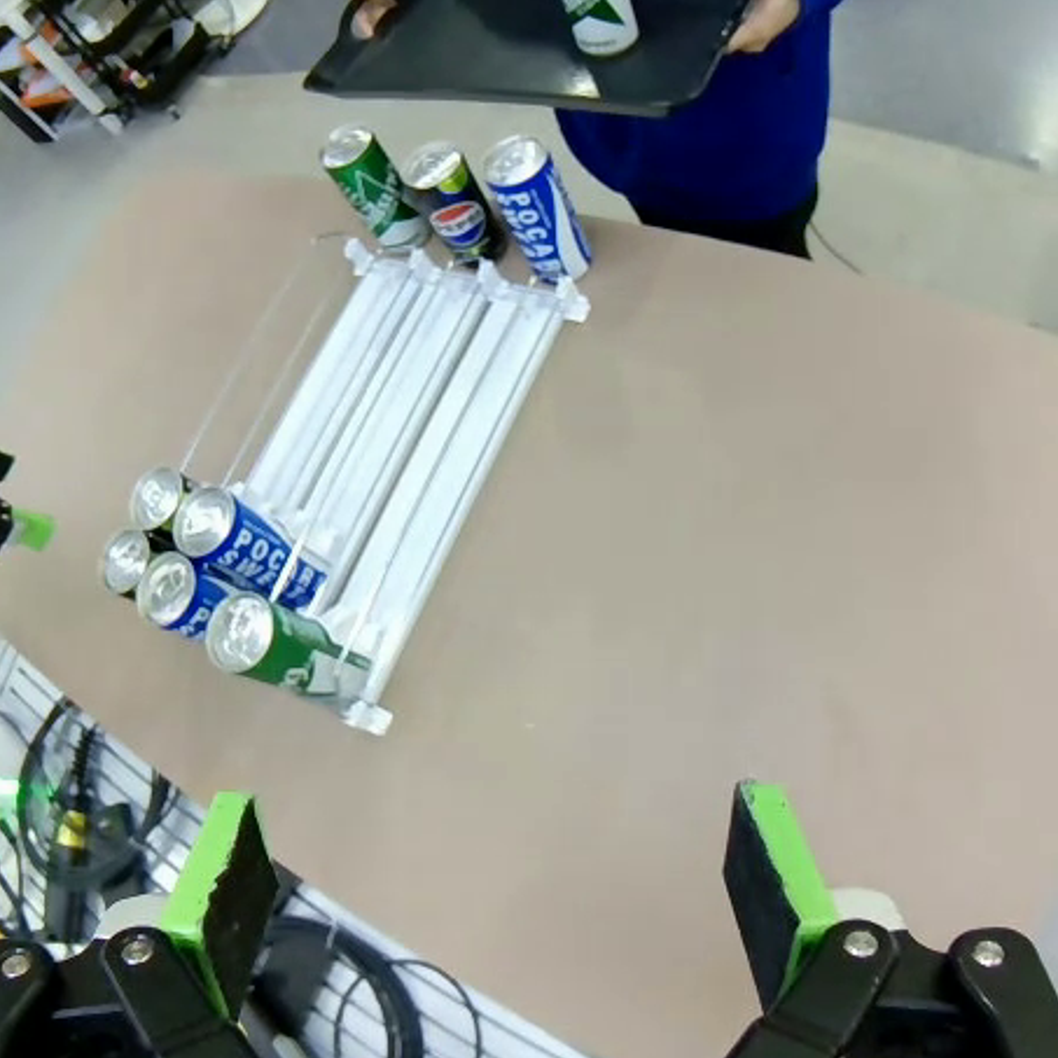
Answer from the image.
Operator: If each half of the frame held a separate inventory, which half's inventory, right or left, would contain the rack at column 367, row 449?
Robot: Left
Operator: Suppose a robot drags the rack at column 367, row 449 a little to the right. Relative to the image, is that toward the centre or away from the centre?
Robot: Toward the centre
